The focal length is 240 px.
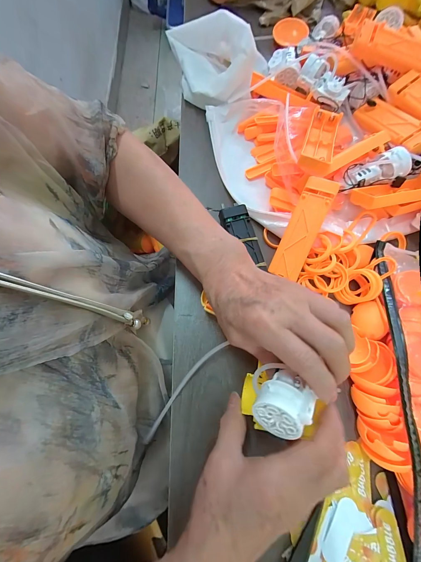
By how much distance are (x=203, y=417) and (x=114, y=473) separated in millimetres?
95

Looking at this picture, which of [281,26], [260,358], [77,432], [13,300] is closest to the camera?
[13,300]

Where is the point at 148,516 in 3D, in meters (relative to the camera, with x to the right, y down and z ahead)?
(-0.076, 0.291, 0.297)

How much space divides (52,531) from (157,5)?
234.2cm

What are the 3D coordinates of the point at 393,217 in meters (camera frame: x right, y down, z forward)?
(0.223, -0.077, 0.302)

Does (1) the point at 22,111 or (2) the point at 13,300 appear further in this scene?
(1) the point at 22,111

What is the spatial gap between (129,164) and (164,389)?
0.229 meters

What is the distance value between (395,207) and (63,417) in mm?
374

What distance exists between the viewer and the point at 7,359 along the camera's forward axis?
0.126 metres

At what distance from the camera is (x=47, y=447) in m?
0.135

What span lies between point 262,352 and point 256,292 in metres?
0.054

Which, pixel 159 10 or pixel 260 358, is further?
pixel 159 10

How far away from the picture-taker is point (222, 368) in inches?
10.15

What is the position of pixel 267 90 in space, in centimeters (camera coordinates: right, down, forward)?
(7.7, -25.9, 33.4)

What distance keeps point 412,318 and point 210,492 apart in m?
0.242

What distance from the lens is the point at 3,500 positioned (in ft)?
0.373

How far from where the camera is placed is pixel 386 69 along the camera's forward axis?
0.326 m

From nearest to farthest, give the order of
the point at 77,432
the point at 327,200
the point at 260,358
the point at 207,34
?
the point at 77,432
the point at 260,358
the point at 327,200
the point at 207,34

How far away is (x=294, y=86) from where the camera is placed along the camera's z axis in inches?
13.92

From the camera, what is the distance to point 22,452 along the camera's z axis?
0.413 ft

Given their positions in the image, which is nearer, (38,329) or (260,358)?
(38,329)

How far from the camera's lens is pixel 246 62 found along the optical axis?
12.17 inches

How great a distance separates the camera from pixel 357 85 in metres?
0.330
